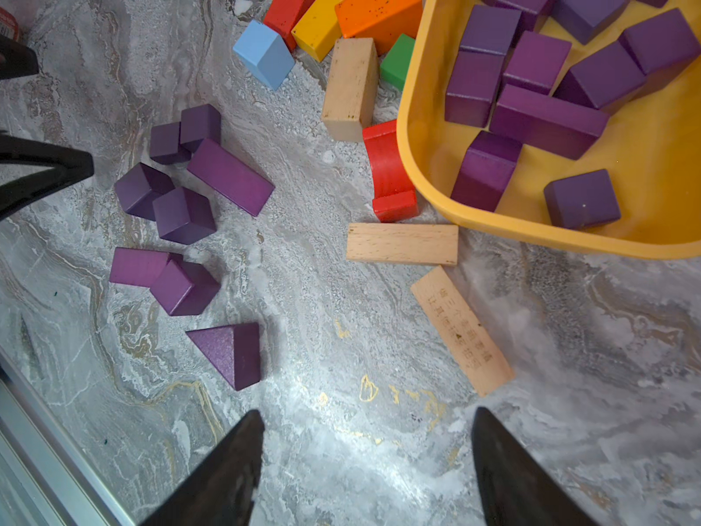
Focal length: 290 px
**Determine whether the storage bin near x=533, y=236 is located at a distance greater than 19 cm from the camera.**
Nope.

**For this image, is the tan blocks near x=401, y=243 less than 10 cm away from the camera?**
Nope.

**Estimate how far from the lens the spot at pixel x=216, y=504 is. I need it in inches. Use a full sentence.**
Relative to the camera, the spot at pixel x=216, y=504 sits at a depth of 2.9 in.

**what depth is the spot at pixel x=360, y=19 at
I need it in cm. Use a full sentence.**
The z-distance from the camera to the spot at pixel x=360, y=19 is 21.0 cm.

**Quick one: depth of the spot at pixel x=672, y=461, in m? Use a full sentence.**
In camera coordinates, the spot at pixel x=672, y=461 has a depth of 0.157 m.

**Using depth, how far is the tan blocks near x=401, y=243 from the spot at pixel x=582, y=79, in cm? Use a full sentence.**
From the tan blocks near x=401, y=243 to the spot at pixel x=582, y=79 it is 13.5 cm.

